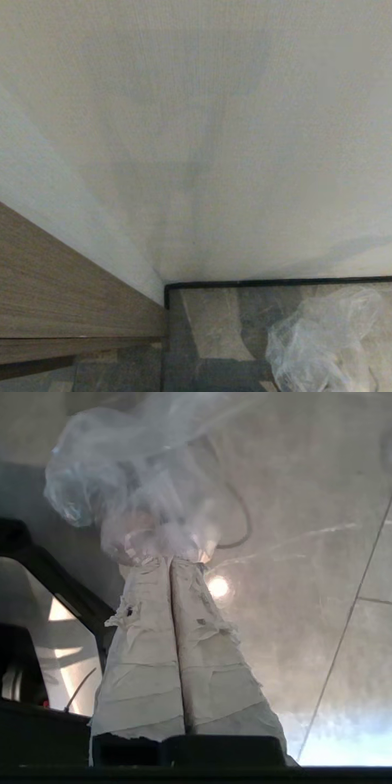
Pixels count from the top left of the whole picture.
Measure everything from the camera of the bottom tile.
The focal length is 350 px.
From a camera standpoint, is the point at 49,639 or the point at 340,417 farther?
the point at 340,417

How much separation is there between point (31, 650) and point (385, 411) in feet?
2.19

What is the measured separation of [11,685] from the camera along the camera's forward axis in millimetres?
545

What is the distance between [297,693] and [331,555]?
0.971 feet

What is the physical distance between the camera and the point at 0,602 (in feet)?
1.47

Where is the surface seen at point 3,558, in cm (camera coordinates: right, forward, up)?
(-25.0, 42.4, 3.9)

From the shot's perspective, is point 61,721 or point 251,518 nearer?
point 61,721

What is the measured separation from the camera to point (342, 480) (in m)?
0.64

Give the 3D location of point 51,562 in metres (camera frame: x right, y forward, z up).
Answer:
(-0.213, 0.493, 0.038)

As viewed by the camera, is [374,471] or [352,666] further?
[352,666]

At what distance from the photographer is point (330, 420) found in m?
0.61

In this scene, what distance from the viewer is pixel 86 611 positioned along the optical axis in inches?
19.48

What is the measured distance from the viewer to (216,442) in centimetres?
61.7

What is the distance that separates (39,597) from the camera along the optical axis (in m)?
0.45

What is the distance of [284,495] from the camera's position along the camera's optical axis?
64.7 centimetres

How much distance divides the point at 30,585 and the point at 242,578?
0.40 m

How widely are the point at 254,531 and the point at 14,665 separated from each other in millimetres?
478
